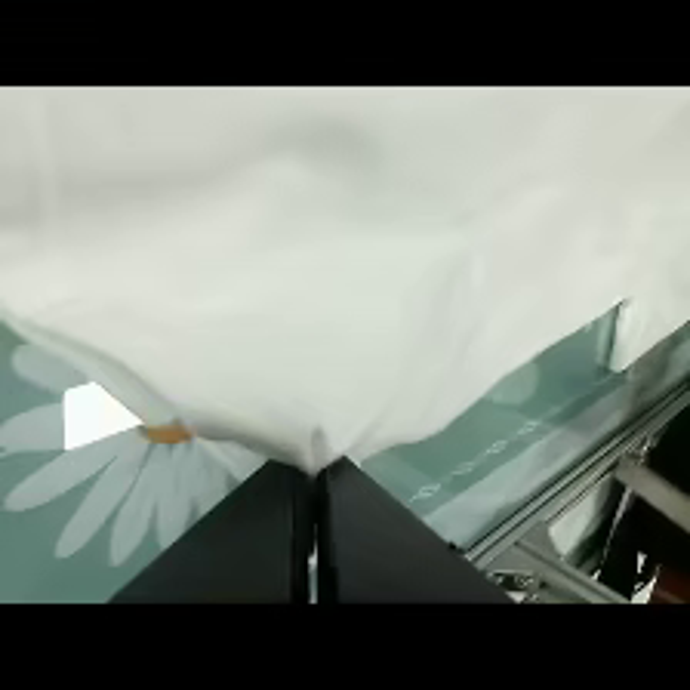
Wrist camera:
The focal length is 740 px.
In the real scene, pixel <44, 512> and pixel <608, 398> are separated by 45.1 cm, point to point.
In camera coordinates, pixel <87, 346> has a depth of 20.0 cm.
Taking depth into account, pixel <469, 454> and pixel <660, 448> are 30.9 cm apart.
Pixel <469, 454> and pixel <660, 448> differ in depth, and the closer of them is pixel <469, 454>.
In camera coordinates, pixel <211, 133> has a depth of 20.4 cm.
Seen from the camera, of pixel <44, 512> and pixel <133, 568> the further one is pixel <133, 568>.
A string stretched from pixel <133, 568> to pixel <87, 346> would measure 8.7 cm.
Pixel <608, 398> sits 55.4 cm from the camera.
